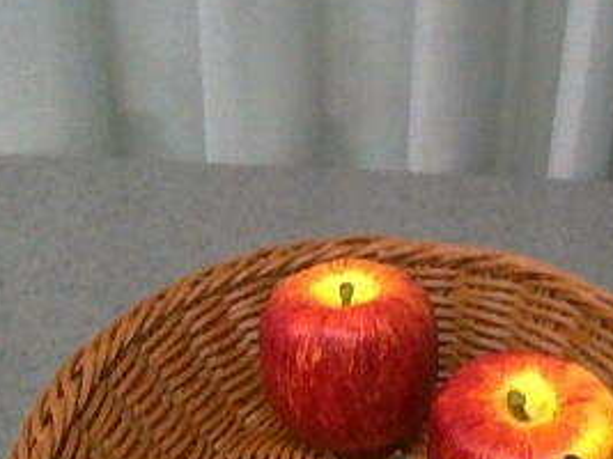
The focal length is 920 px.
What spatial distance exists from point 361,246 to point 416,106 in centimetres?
24.4

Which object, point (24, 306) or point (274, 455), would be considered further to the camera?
point (24, 306)

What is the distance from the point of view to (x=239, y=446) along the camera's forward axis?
371mm

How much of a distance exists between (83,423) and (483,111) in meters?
0.398

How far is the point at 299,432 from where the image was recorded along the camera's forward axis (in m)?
0.345

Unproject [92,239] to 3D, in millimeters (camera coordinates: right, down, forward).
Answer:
(-125, 7, 552)

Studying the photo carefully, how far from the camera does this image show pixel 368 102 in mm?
657

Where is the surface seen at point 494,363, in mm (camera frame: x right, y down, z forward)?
(66, 47, 315)

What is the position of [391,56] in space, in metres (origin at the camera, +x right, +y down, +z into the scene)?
(0.059, -0.118, 0.632)

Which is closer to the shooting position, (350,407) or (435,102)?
(350,407)

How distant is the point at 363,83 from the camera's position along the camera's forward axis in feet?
2.141

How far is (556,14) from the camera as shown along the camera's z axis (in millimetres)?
601

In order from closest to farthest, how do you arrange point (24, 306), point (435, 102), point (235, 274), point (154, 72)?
point (235, 274) < point (24, 306) < point (435, 102) < point (154, 72)

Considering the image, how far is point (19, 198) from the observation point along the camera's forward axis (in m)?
0.606

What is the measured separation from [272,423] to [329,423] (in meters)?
0.057

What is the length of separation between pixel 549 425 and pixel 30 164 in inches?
18.45

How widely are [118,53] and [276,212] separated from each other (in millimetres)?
184

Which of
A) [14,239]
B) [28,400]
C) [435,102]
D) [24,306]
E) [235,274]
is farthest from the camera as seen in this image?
[435,102]

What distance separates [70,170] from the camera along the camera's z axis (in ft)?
2.108

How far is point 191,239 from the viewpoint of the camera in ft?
1.805

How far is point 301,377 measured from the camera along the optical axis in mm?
327

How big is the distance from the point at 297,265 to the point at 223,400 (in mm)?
64

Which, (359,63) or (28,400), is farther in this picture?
(359,63)
